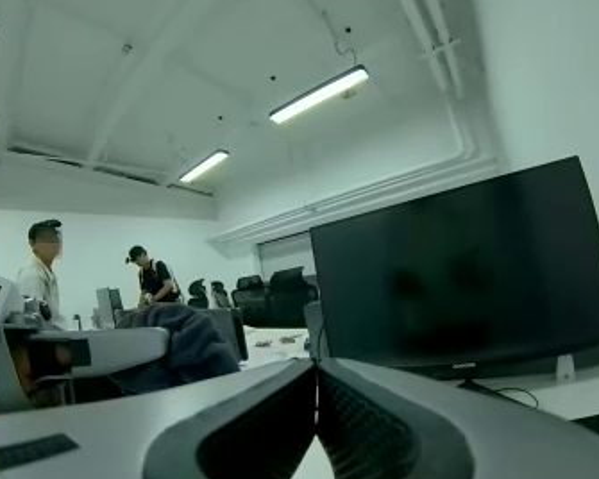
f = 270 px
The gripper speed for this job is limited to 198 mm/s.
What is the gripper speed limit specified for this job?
The gripper speed limit is 198 mm/s.
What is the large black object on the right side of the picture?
It is a monitor with a dark screen.
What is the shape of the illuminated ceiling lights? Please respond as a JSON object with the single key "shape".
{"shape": "long, narrow rectangle"}
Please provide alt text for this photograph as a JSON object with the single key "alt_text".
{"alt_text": "A wide-angle view of an office with two people at the left, desks, black chairs and a large dark display, with gripper jaws in the foreground."}
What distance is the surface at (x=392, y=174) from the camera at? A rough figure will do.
3.2 m
